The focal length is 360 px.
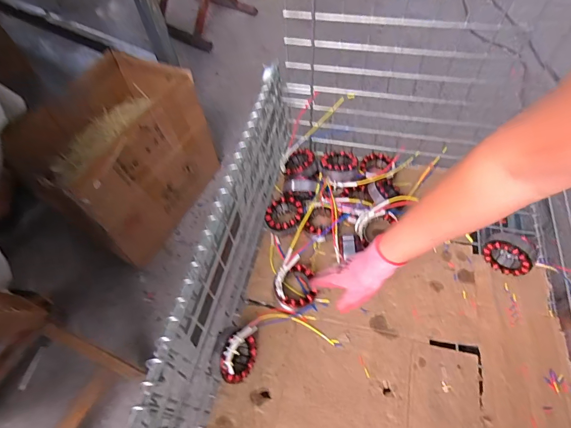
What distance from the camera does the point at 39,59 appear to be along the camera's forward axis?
133.5 cm

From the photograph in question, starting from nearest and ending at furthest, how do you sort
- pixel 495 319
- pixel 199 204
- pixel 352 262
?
pixel 352 262, pixel 495 319, pixel 199 204

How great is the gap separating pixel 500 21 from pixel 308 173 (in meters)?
0.417

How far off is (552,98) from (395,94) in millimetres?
477

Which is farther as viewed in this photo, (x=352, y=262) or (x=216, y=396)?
(x=216, y=396)

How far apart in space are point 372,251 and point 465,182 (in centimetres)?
16.1

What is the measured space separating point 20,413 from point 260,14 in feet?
4.981

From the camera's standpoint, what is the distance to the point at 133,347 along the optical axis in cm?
76.4

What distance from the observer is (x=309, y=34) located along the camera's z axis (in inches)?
25.45

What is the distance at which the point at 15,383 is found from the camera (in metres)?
0.758

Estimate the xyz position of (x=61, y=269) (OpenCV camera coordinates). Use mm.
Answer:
(-584, 145, 934)

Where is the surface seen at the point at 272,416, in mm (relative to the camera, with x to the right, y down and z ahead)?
(-22, 339, 600)

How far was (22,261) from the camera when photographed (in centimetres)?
87.9

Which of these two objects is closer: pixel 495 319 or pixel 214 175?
pixel 495 319

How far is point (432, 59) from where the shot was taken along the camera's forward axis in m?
0.637

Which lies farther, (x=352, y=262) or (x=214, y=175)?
(x=214, y=175)

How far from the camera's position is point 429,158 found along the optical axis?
2.737 ft

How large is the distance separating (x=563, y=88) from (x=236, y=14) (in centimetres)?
149.1

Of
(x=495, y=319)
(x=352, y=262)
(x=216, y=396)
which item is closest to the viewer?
(x=352, y=262)

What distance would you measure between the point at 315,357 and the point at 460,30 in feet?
2.002

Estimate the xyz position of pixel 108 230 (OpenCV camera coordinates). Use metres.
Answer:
(-0.375, 0.035, 0.760)

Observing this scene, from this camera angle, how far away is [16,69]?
1.279m

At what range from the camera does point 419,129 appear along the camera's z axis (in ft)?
2.537
